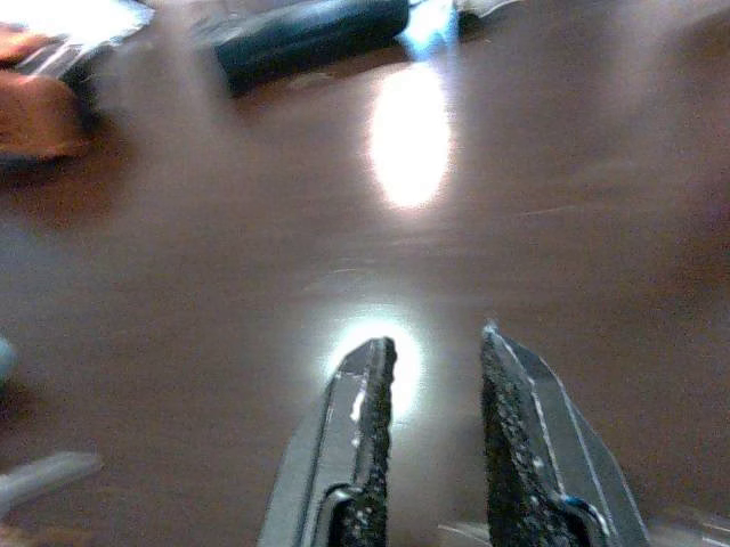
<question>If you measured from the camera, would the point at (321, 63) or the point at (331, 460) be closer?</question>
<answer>the point at (331, 460)</answer>
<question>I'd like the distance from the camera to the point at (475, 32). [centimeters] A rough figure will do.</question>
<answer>~37 cm</answer>
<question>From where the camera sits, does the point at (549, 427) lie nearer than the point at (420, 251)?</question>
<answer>yes</answer>
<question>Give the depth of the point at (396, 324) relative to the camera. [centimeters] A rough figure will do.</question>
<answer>~18 cm</answer>
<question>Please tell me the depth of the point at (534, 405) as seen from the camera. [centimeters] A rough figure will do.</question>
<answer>~8 cm</answer>
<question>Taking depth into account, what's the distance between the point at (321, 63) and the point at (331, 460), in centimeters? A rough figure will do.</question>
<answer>~36 cm</answer>
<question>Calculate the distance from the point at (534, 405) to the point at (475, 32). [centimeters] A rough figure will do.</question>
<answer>~37 cm</answer>
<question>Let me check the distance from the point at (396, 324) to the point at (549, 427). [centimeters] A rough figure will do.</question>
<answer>~11 cm</answer>
